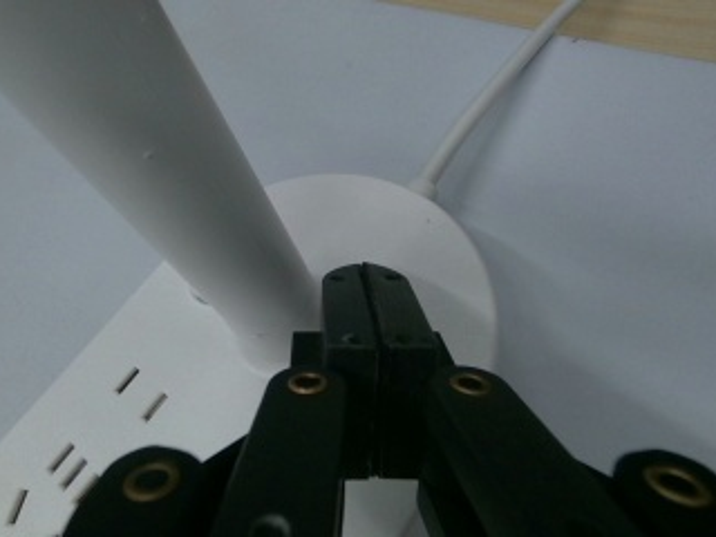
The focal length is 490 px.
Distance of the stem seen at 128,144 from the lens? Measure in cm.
6.0 centimeters
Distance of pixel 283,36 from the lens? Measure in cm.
24.8 centimeters
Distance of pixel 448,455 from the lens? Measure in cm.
6.2 centimeters
